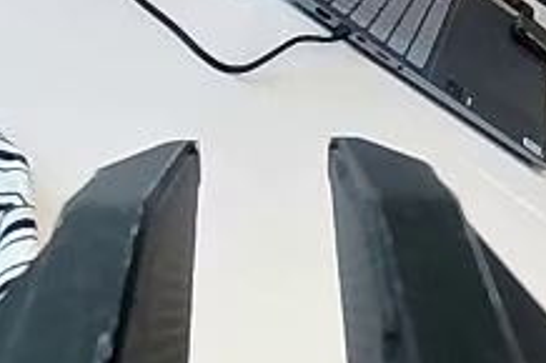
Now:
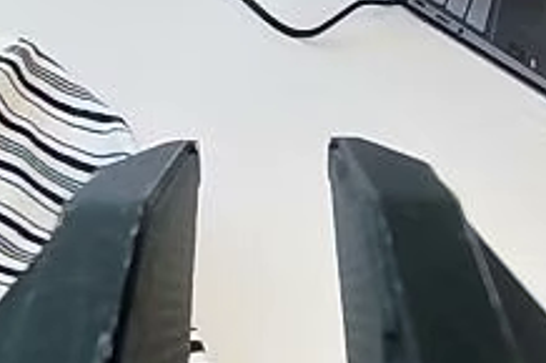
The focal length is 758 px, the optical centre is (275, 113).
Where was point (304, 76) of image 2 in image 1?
[233, 113]
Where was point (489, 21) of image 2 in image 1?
[430, 58]
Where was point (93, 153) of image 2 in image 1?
out of view
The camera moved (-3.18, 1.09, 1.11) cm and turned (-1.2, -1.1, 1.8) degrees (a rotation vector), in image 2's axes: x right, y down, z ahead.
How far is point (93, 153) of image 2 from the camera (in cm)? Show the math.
Match in image 1: out of view, so can't triangulate
Estimated depth ~ 27.0 cm
